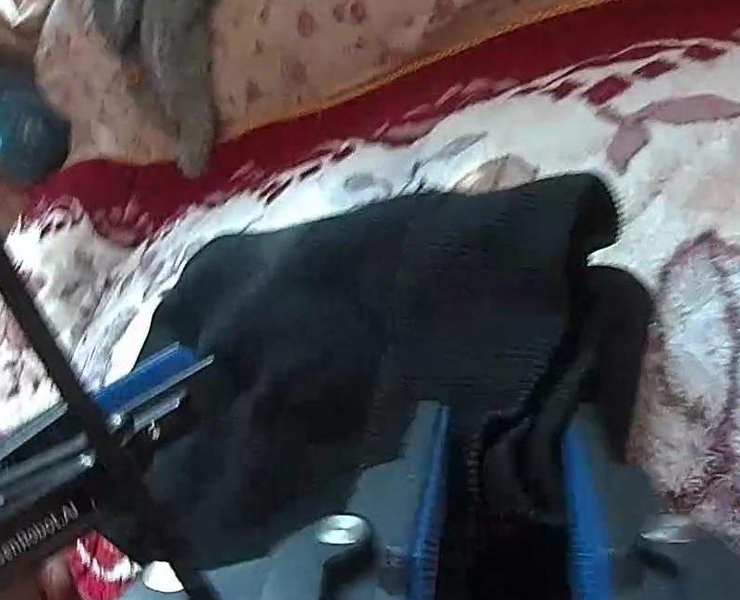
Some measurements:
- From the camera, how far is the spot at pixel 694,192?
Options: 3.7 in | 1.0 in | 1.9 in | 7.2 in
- 7.2 in
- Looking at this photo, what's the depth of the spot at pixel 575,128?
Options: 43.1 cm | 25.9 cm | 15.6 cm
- 25.9 cm
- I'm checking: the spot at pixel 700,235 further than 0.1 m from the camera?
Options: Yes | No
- Yes
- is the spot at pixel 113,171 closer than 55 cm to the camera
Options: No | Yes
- No
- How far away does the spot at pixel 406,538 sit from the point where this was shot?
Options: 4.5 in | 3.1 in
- 3.1 in
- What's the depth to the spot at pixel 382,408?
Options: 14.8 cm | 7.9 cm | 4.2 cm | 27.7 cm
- 14.8 cm
